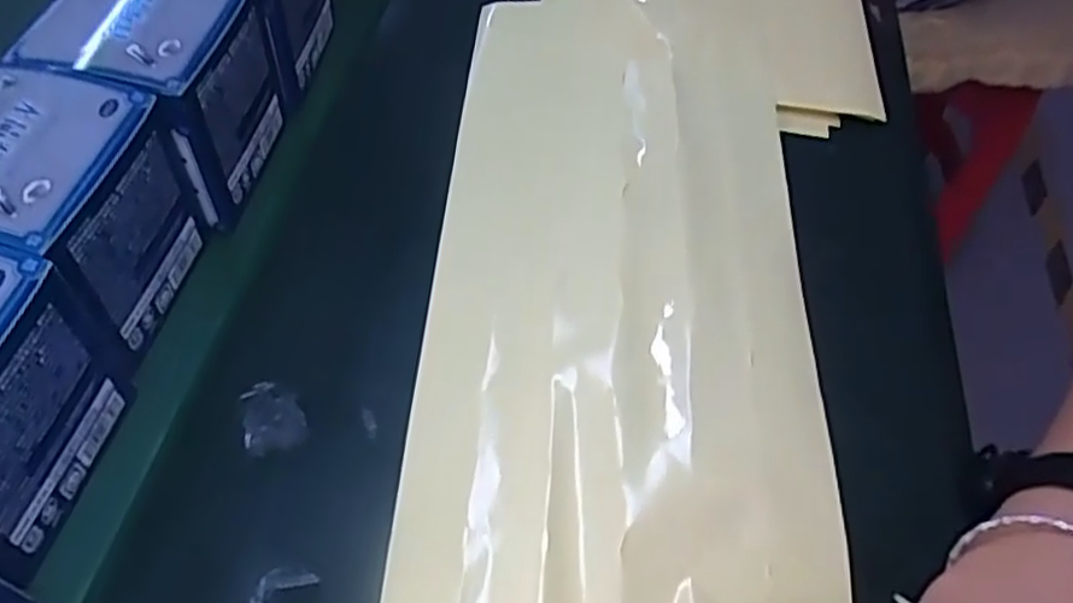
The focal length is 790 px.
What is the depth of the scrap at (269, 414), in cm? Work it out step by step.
Opposite edges: (264, 381), (264, 456)
Physical size: about 3.0 cm
Size in the image = 456 - 381 = 75 px
Depth = focal length * physical size / size in the image = 790 * 3.0 / 75 = 31.6 cm
